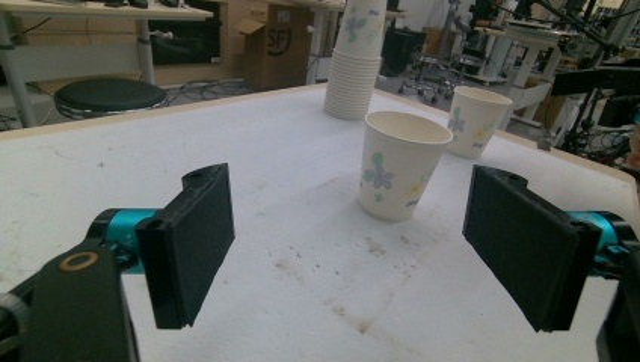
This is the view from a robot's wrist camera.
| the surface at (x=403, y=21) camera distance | 367.2 centimeters |
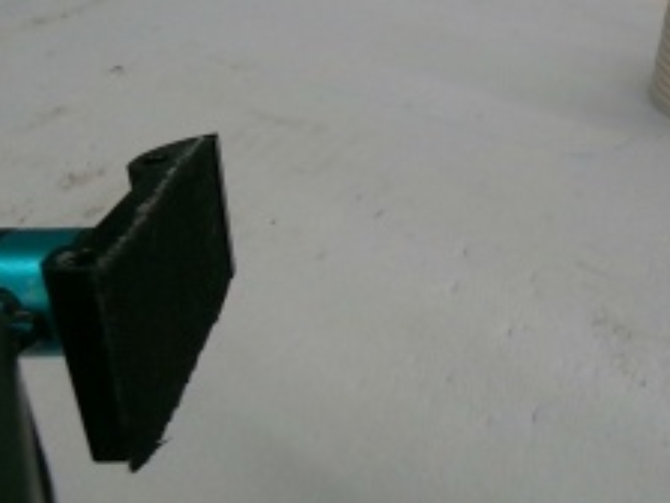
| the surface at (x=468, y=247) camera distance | 25.2 centimeters |
